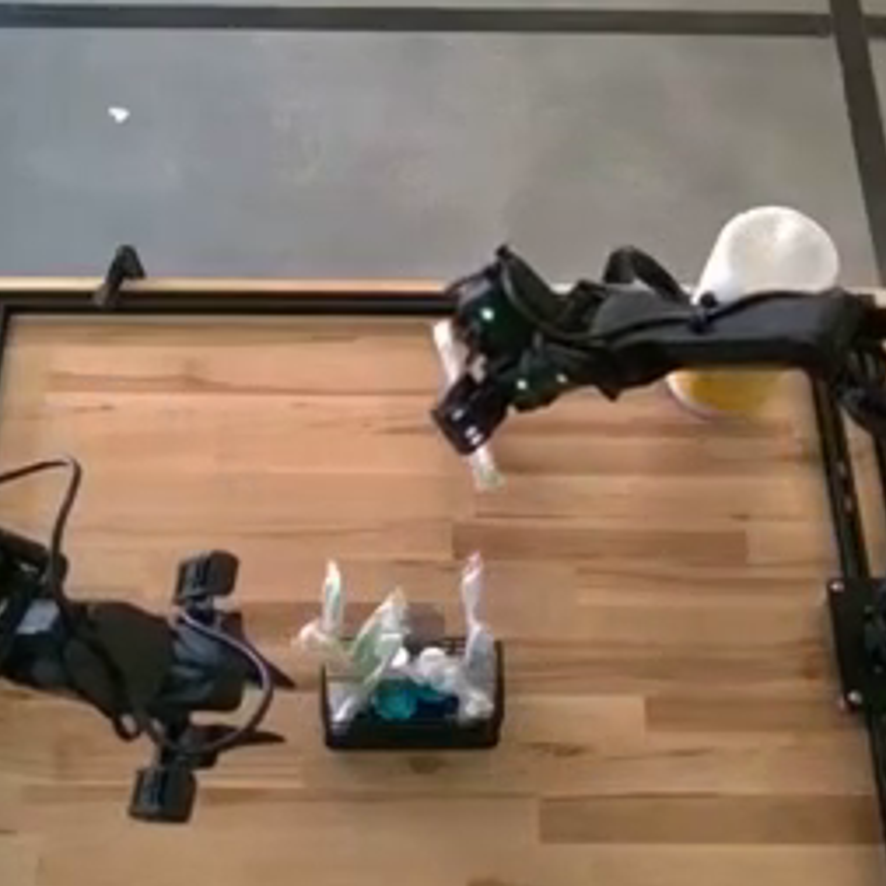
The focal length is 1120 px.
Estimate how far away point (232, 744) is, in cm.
74.4
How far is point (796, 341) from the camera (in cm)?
75.2
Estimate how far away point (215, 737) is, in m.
0.726
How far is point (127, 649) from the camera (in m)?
0.619
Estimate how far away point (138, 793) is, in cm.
71.5
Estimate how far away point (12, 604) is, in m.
0.642
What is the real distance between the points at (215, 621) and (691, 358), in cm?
41.3
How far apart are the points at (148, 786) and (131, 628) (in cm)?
14.1
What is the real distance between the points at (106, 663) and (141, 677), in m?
0.022
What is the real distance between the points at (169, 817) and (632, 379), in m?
0.483
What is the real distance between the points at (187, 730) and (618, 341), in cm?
43.6
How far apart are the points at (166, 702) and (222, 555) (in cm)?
11.4
